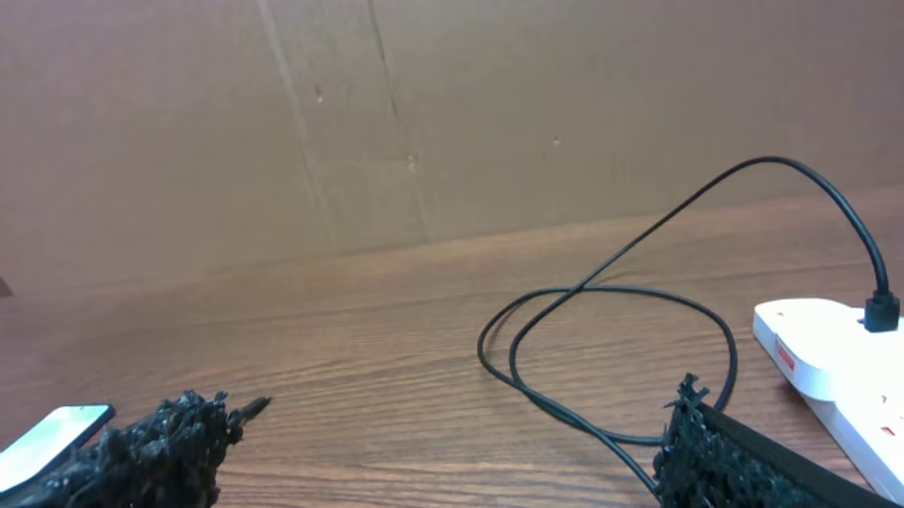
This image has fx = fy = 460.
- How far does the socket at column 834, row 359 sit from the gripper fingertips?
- About 273 millimetres.
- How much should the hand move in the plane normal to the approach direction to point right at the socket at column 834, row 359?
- Right by 217 millimetres, then down by 91 millimetres.
